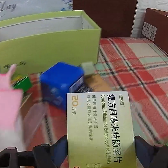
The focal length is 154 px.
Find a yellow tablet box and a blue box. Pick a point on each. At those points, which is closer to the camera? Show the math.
Yellow tablet box: pixel (99, 126), depth ≈ 13.7 cm
Blue box: pixel (61, 83), depth ≈ 21.3 cm
Comparison: 13.7 < 21.3
Closer: yellow tablet box
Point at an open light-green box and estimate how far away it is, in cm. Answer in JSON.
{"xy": [37, 43], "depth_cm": 25.3}
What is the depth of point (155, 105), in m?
0.283
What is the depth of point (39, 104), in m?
0.250
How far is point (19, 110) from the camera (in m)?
0.174
